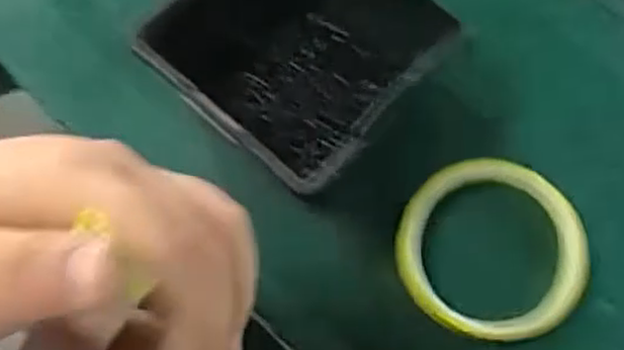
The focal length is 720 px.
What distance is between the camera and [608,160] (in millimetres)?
384

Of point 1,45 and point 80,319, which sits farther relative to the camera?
point 1,45

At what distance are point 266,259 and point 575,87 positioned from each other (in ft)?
0.646

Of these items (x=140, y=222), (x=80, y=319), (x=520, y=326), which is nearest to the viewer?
(x=140, y=222)

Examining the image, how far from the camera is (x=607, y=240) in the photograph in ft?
1.231

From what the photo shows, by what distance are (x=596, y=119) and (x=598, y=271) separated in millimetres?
83

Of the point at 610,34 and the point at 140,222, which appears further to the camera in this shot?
the point at 610,34

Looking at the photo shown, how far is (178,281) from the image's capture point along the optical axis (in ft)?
0.622

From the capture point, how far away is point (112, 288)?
180mm

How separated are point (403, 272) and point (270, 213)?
74 millimetres

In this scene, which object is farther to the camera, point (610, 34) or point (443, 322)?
point (610, 34)

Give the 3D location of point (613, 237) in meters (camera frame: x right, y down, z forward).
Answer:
(0.158, 0.033, 0.375)

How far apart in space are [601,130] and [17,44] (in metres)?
0.331

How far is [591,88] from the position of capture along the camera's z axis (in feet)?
1.313

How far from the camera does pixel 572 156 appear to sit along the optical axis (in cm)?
38.7

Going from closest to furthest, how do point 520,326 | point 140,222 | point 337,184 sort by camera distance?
point 140,222 → point 520,326 → point 337,184

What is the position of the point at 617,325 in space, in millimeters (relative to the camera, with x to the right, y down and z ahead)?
(154, 76, 361)

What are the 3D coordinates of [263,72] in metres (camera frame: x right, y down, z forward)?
(-0.026, -0.054, 0.381)

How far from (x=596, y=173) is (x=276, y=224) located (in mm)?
172

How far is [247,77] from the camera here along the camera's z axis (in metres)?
0.380

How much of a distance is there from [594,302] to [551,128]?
0.313 feet

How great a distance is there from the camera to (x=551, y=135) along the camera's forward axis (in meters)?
0.391

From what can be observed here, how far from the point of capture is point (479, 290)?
0.380 m
